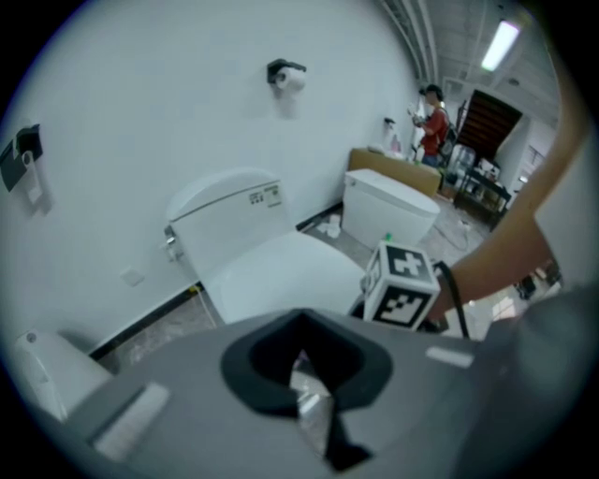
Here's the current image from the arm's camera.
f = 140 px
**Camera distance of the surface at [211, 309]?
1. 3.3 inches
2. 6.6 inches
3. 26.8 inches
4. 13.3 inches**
3

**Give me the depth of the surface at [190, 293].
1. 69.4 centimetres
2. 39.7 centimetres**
1

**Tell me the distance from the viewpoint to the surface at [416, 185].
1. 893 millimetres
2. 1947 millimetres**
1

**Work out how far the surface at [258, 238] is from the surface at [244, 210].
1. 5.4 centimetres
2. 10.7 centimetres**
2

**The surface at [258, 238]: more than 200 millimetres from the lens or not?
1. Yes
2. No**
1

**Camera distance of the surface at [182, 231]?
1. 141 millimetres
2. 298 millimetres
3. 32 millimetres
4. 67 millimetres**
2

